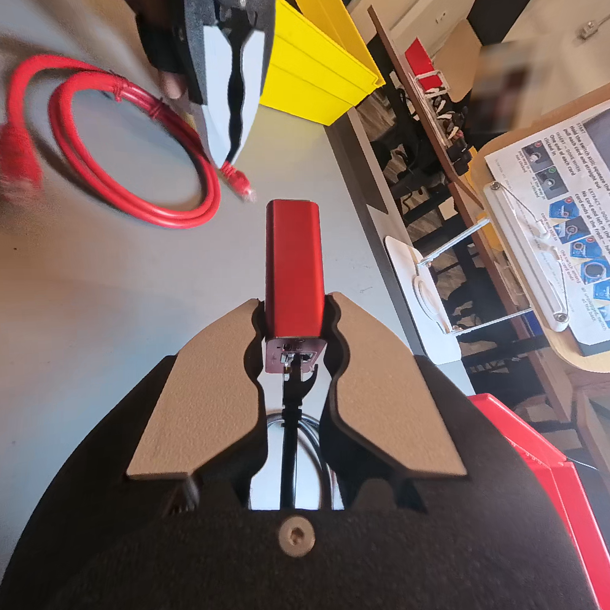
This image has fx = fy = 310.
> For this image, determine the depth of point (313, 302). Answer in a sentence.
It's about 0.117m away.
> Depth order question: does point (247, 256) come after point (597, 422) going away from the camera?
no
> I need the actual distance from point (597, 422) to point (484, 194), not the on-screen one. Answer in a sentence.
I get 1.823m.
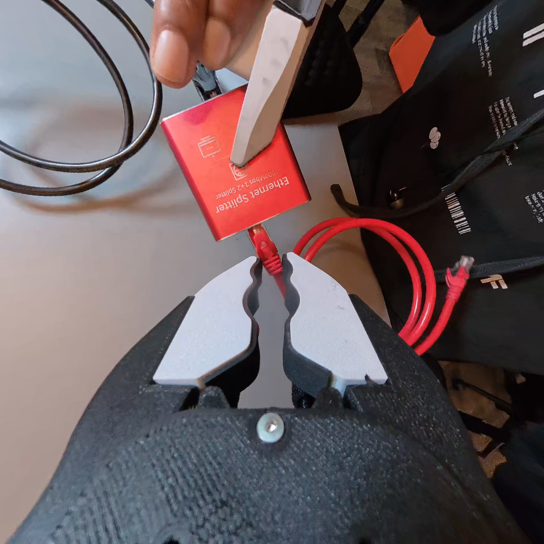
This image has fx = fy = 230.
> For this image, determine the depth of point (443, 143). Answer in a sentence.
It's about 0.226m away.
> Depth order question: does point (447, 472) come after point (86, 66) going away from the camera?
no
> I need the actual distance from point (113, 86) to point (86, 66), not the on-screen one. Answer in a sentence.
I get 0.021m.
